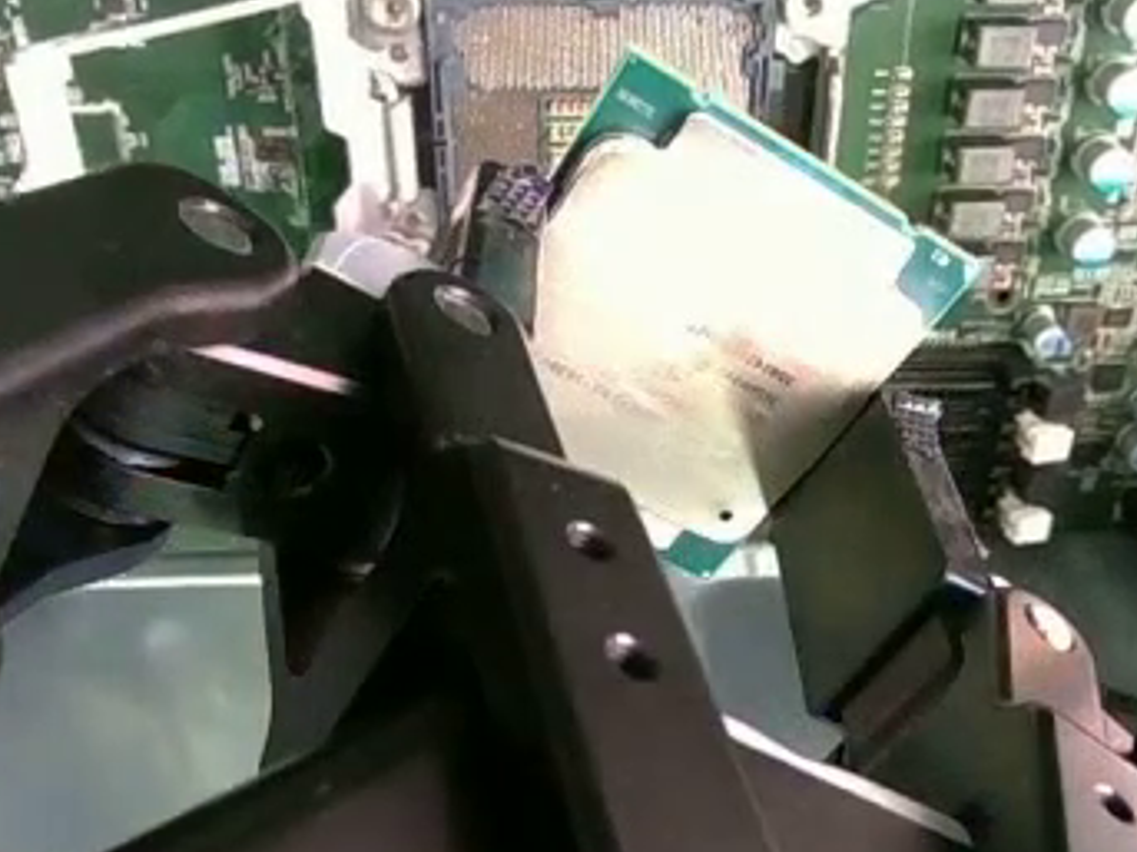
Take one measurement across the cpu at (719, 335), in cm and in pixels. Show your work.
Real span ≈ 4.4 cm
Edge pixels: (540, 220), (847, 417)
Span in pixels = √((847 - 540)² + (417 - 220)²) = 365 px
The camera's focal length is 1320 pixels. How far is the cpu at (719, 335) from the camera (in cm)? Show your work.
Distance from the camera = focal length × real span / span in pixels = 1320 × 4.4 / 365 = 15.9 cm
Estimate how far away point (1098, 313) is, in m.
0.261
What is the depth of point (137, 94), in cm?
22.8
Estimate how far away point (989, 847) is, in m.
0.099
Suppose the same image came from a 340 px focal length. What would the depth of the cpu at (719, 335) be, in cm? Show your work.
Distance from the camera = focal length × real span / span in pixels = 340 × 4.4 / 365 = 4.1 cm
